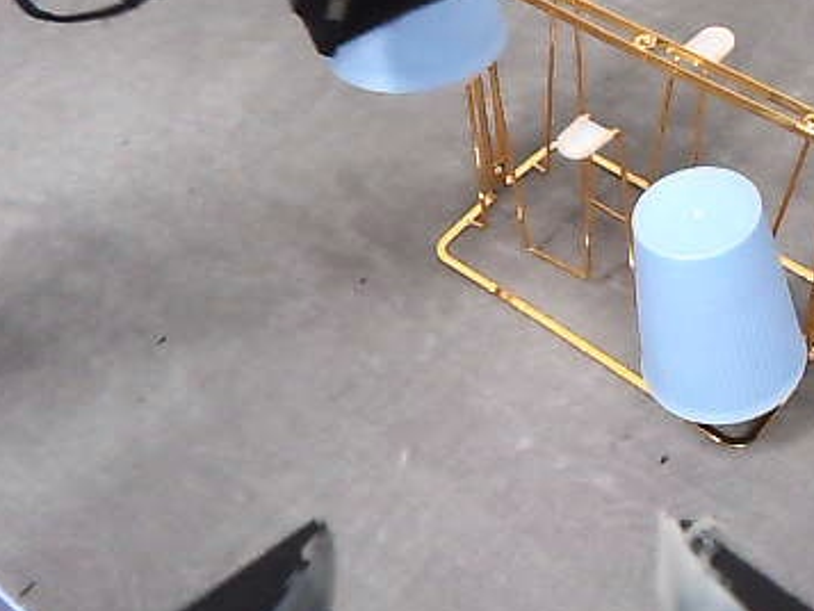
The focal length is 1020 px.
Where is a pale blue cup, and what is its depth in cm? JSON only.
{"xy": [721, 349], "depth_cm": 46.4}
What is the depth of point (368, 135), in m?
0.691
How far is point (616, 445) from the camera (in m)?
0.544
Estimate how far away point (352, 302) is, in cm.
60.9
